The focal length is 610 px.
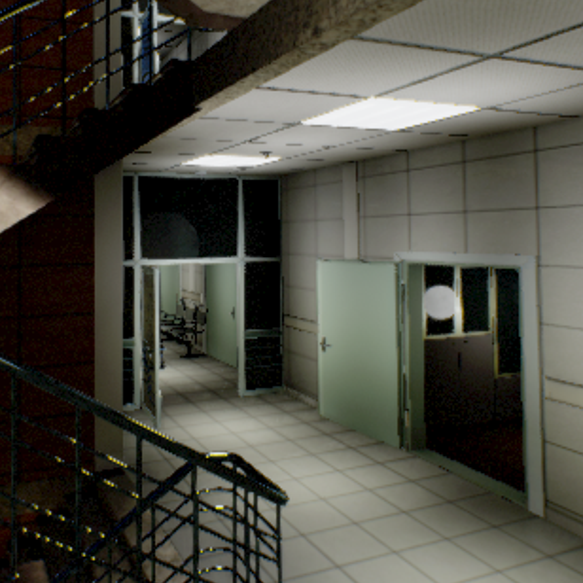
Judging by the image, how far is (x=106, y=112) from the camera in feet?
11.3

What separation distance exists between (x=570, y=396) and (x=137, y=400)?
5410 mm

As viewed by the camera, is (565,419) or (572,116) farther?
(565,419)

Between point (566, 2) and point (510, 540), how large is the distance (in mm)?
4188

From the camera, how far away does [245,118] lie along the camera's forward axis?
4.53m

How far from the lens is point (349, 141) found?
5841mm

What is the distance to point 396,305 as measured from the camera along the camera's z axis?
6996 millimetres

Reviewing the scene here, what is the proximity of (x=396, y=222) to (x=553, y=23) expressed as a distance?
172 inches

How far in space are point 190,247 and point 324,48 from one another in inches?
248

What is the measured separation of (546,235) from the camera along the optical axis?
5365 mm

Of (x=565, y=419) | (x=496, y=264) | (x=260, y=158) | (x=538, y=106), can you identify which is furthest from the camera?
(x=260, y=158)

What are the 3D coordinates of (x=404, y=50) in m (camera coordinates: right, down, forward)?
(0.55, -1.20, 2.94)

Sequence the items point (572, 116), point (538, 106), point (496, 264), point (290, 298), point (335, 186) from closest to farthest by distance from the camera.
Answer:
point (538, 106)
point (572, 116)
point (496, 264)
point (335, 186)
point (290, 298)

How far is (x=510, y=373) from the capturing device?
319 inches

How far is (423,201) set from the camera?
661cm

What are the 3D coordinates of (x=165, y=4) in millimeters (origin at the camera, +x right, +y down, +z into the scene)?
(-651, -1491, 2918)

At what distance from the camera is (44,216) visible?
5791 millimetres

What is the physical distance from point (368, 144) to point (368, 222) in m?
1.49

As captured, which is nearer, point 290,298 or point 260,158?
point 260,158

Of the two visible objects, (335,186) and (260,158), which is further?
(335,186)

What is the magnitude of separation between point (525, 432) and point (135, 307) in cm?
498

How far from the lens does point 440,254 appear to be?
21.1 ft

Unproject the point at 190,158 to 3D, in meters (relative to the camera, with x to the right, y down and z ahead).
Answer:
(-1.19, -1.57, 6.79)
